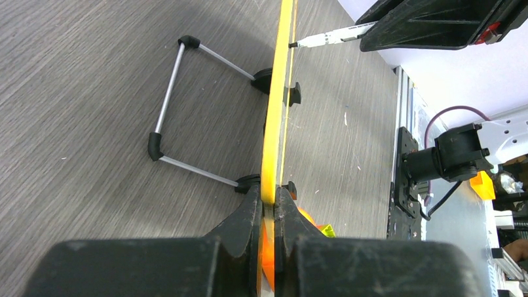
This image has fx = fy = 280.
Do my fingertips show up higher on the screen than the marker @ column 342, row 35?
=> nope
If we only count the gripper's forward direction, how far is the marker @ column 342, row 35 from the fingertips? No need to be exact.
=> 12 cm
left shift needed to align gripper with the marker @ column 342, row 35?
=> nope
